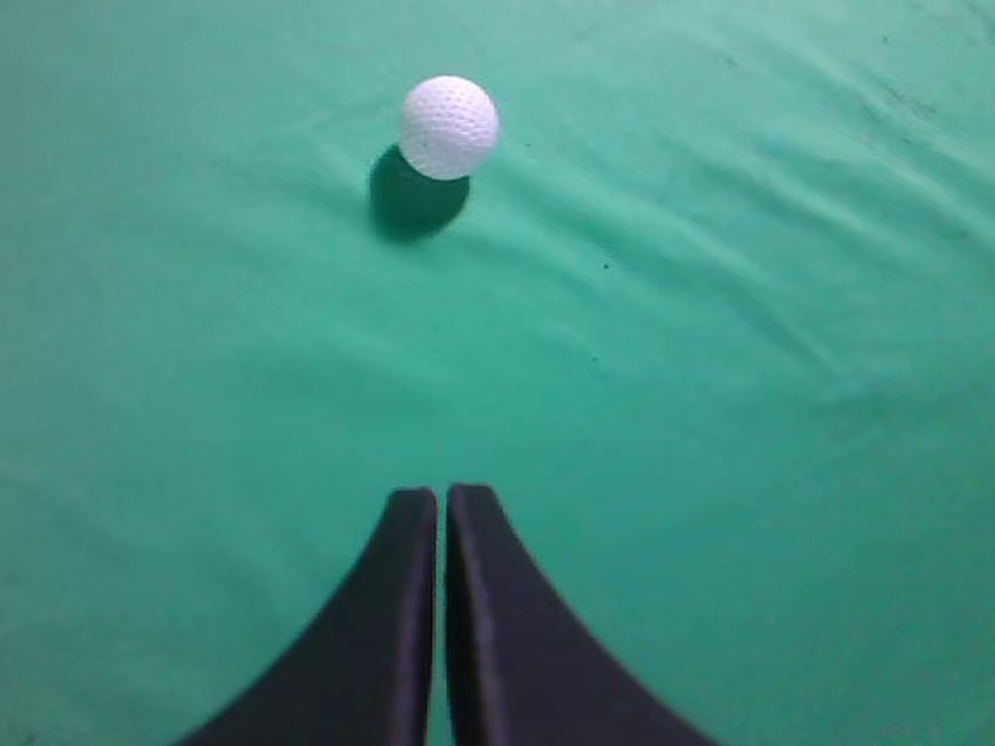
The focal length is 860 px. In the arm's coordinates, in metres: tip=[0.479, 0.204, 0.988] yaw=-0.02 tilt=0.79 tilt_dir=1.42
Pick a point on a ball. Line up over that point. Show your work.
Ball: pixel (450, 118)
Spot straight below the gripper: (364, 644)
Error right in the image: about 0.023 m
Error up in the image: about 0.187 m
Image right, in the arm's axes = (cos(yaw), sin(yaw)) = (cos(-0.02), sin(-0.02)) = (1.000, -0.020)
Image up, in the arm's axes = (-sin(yaw), cos(yaw)) = (0.020, 1.000)
Move = error right * image right + error up * image up = 0.023 * (1.000, -0.020) + 0.187 * (0.020, 1.000) = (0.027, 0.187) m
Target = tip + move = (0.479, 0.204) + (0.027, 0.187) = (0.506, 0.391) m
Distance to move = sqrt(0.027^2 + 0.187^2) = 0.189 m
Already lined up (within 0.02 m)? 0.189 >= 0.02, so no
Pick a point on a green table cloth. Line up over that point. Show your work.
Green table cloth: pixel (697, 324)
Spot straight below the gripper: (364, 644)
Error right in the image: about 0.131 m
Error up in the image: about 0.126 m
Image right, in the arm's axes = (cos(yaw), sin(yaw)) = (cos(-0.02), sin(-0.02)) = (1.000, -0.020)
Image up, in the arm's axes = (-sin(yaw), cos(yaw)) = (0.020, 1.000)
Move = error right * image right + error up * image up = 0.131 * (1.000, -0.020) + 0.126 * (0.020, 1.000) = (0.134, 0.123) m
Target = tip + move = (0.479, 0.204) + (0.134, 0.123) = (0.613, 0.327) m
Distance to move = sqrt(0.134^2 + 0.123^2) = 0.182 m
Already lined up (within 0.02 m)? 0.182 >= 0.02, so no
